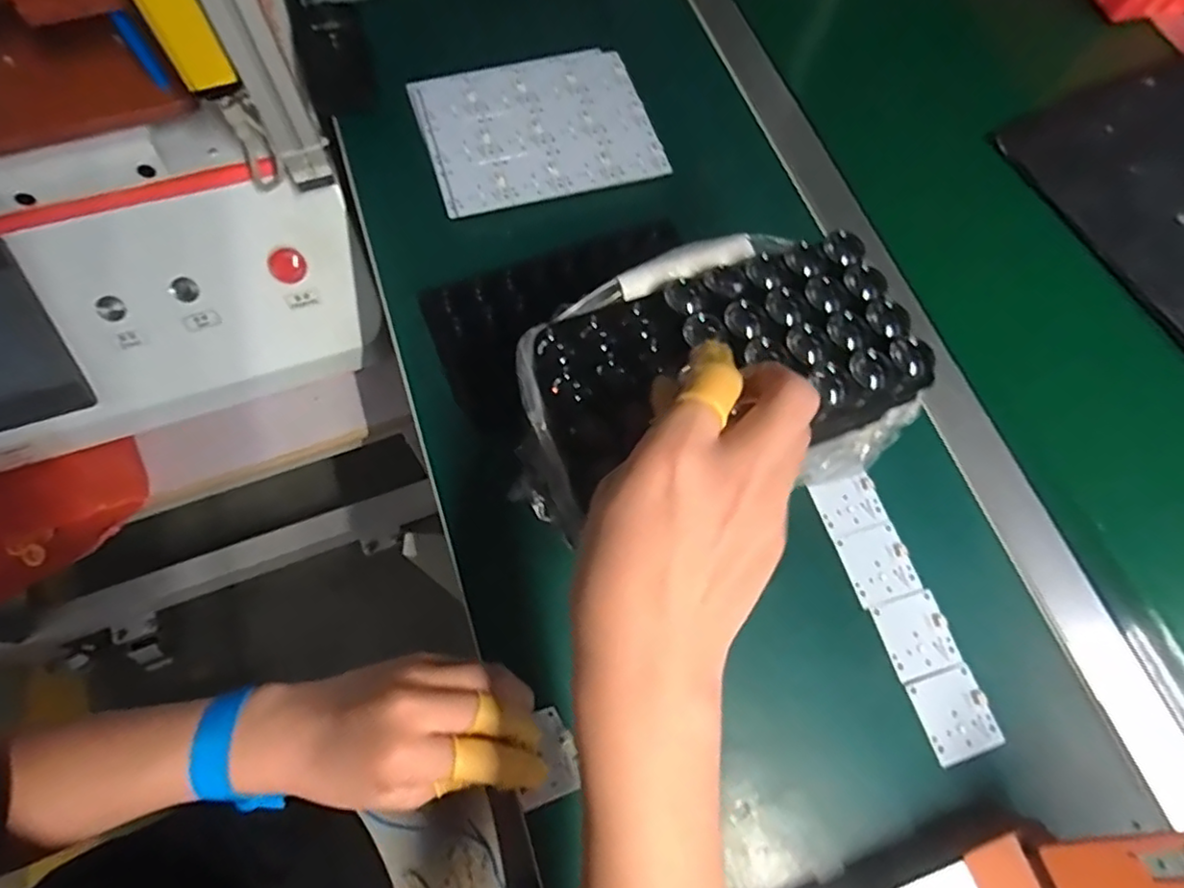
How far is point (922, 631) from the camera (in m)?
0.403
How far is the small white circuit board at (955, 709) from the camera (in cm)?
38.9
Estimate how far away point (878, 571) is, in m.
0.418
